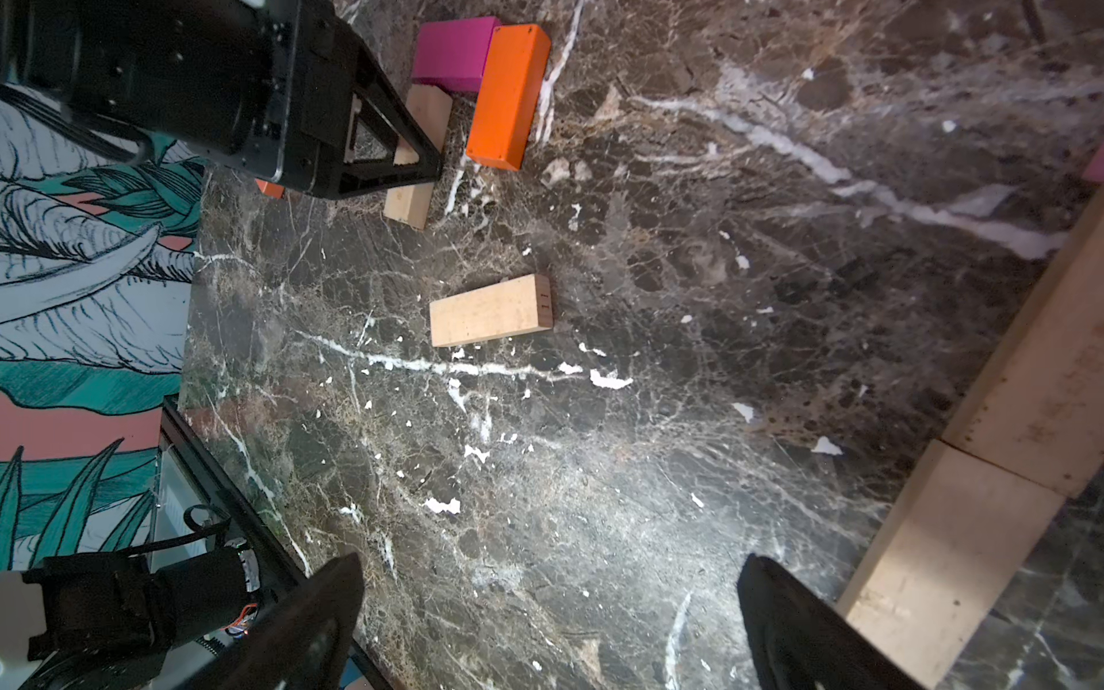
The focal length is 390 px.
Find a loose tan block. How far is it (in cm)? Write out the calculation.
Position in the image: (489, 310)
Opposite edges: (486, 286), (495, 339)
Size in the image = √((495 - 486)² + (339 - 286)²) = 54 px
Real size ≈ 2.6 cm
Depth = focal length · real size / size in the image = 390 · 2.6 / 54 = 18.8 cm
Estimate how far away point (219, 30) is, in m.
0.138
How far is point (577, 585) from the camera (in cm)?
19.2
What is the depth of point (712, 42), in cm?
15.9
